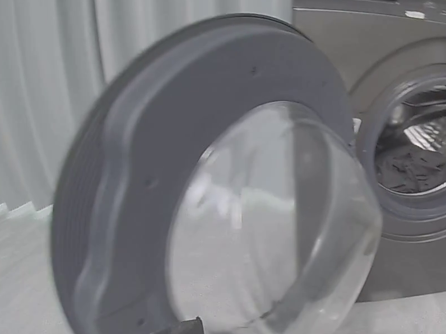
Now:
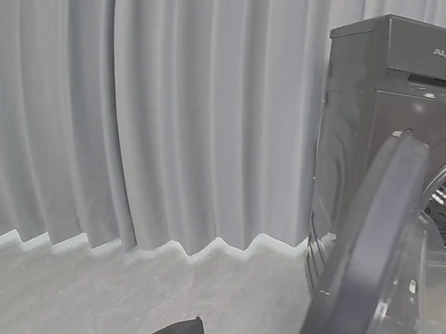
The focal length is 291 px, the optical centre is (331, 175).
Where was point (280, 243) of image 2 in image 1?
[271, 199]
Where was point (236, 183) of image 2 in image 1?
hidden
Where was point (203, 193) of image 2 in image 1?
hidden
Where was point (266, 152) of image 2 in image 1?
hidden
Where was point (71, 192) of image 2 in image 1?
hidden
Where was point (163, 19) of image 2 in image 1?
out of view
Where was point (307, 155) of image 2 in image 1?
hidden
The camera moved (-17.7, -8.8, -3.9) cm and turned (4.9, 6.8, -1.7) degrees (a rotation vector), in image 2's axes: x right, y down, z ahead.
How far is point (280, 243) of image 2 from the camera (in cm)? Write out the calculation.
Match in image 1: (271, 199)
Lens distortion: small
Corrected for the turn = (271, 199) rotated by (-4.9, -6.8, 1.7) degrees = (232, 223)
Shift in x = 232 − 280 = -48 px
Pixels from centre = 232 − 331 = -99 px
Depth = (focal length × move right − pixels from centre × move ahead) ÷ shift = (291 × (-17.7) − (-99) × (-3.9)) ÷ (-48) = (-5150.7 − 386.1) ÷ (-48) = -5536.8 ÷ (-48) = 115.4 cm
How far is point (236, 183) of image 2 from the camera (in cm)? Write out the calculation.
Match in image 1: hidden, so can't triangulate
Depth by eye ≈ 100.0 cm
